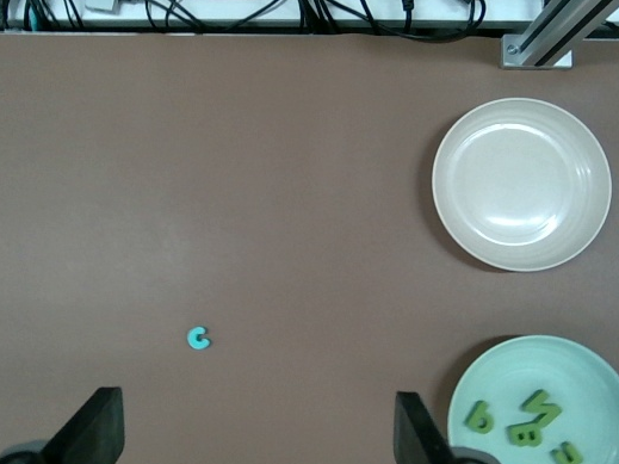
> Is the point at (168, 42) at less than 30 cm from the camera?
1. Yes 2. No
2.
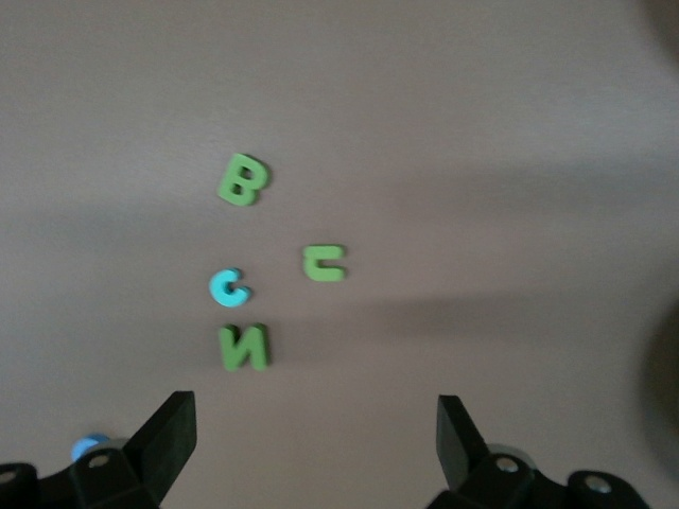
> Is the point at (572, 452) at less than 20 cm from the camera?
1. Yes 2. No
2.
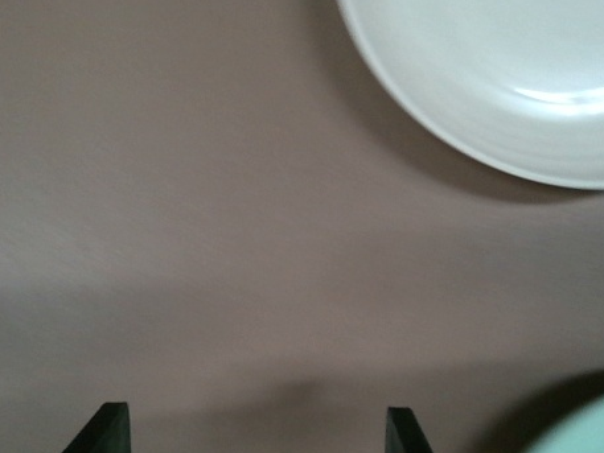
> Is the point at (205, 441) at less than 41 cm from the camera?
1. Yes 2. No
1.
